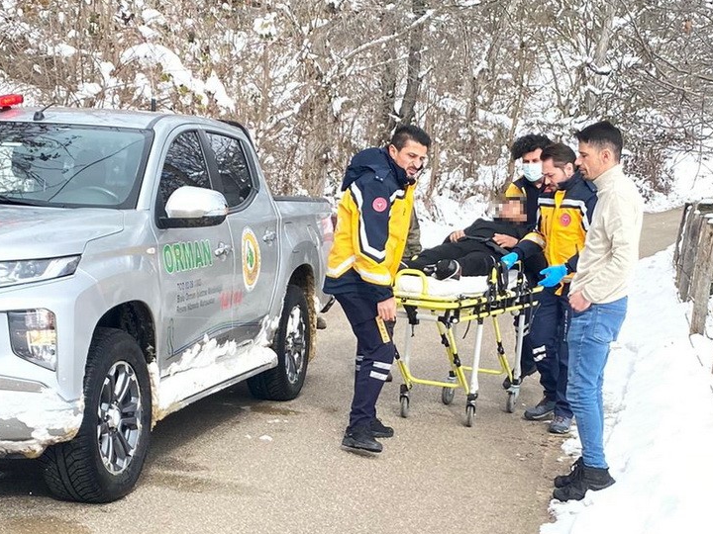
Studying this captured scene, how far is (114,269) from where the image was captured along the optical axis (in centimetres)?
548

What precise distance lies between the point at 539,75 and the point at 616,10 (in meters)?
9.26

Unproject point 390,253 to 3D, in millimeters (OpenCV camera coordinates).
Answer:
(203, -78, 6911)

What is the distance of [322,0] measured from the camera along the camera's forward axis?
16.9 m

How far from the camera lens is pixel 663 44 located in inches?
496

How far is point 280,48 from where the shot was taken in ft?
55.3

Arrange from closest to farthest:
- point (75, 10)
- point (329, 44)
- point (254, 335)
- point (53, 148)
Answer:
point (53, 148) < point (254, 335) < point (75, 10) < point (329, 44)

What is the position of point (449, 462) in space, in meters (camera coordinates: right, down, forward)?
(0.57, 1.20, 7.04)

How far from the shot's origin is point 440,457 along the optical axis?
7143 millimetres

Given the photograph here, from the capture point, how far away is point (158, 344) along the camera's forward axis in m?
5.98

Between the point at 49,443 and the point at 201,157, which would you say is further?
the point at 201,157

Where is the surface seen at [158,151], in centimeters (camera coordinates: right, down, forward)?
(-109, -63, 637)

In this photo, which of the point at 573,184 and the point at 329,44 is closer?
the point at 573,184

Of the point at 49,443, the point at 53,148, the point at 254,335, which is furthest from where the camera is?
the point at 254,335

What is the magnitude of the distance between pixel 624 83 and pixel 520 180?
37.2ft

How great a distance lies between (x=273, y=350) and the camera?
7834mm

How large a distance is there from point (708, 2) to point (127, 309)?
1143 centimetres

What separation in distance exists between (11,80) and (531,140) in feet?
22.1

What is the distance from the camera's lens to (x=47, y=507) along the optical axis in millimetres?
5522

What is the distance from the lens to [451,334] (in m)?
7.91

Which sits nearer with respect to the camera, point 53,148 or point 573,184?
point 53,148

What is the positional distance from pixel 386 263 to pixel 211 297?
1.07 metres

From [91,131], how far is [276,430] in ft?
7.54
